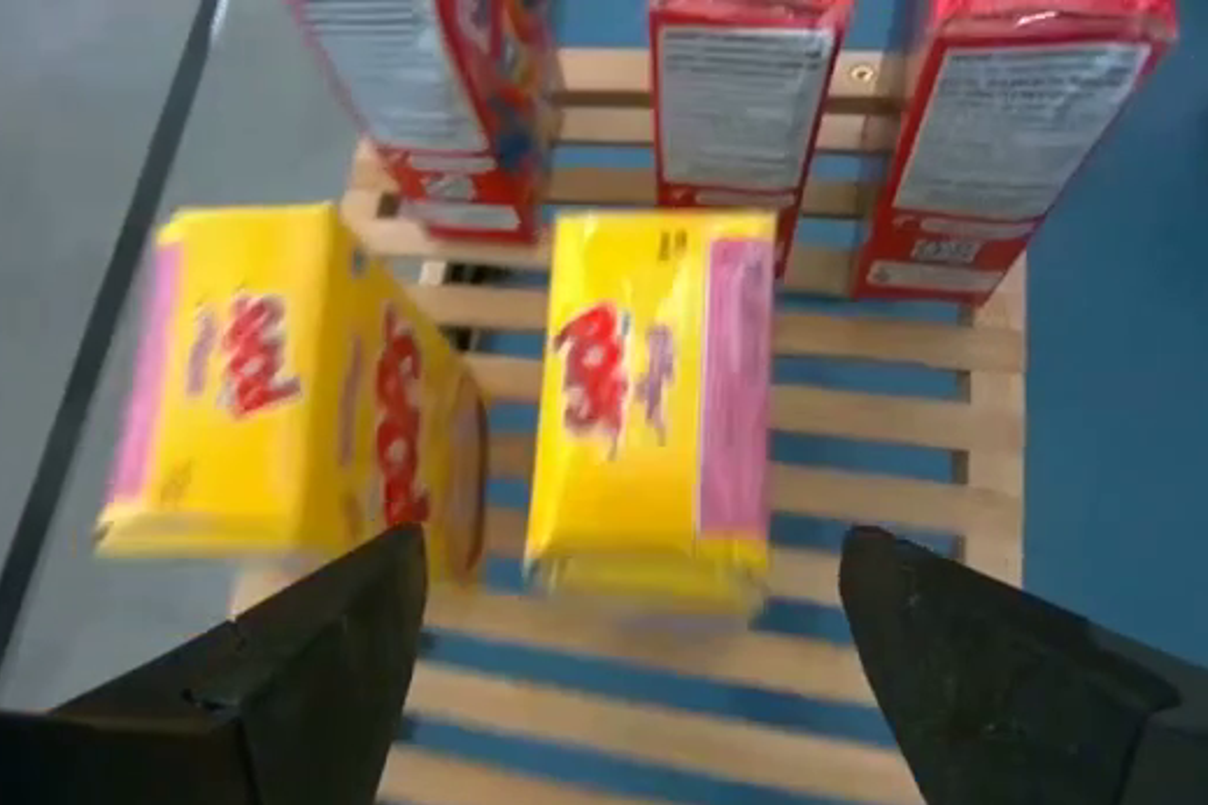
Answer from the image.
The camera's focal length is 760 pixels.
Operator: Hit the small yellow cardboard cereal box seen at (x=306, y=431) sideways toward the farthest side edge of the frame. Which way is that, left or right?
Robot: Right
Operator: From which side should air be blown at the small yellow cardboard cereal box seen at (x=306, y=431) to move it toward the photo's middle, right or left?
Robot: Left
